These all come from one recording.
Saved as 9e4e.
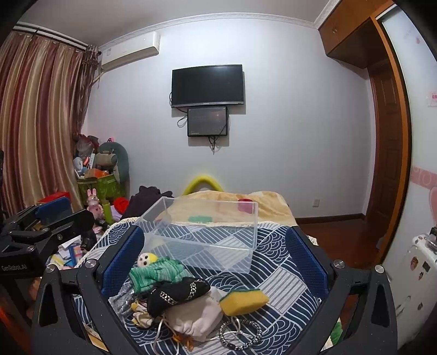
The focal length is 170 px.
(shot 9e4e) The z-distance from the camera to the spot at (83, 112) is 5 ft.
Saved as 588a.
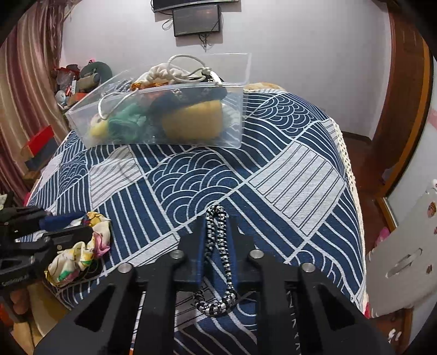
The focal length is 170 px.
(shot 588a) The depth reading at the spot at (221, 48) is 4 ft.
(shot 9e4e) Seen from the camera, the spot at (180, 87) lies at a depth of 5 ft.
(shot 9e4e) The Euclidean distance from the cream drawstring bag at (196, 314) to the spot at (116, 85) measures 8 ft.
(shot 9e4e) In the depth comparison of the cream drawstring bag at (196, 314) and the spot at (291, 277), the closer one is the cream drawstring bag at (196, 314).
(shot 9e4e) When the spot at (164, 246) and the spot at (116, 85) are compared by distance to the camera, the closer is the spot at (164, 246).
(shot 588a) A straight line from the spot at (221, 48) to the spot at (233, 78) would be 4 ft long.
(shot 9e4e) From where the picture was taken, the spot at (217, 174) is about 6 ft away.
